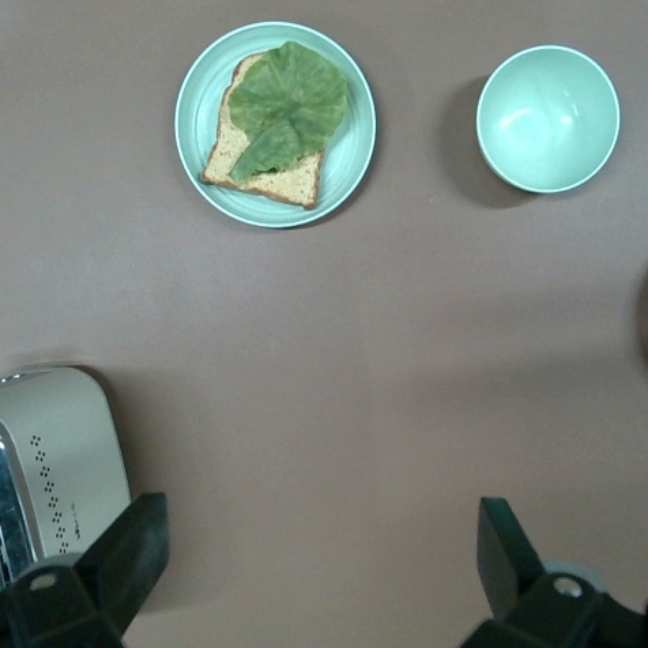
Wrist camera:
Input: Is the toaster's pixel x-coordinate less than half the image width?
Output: yes
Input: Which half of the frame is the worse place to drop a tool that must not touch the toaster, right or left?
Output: left
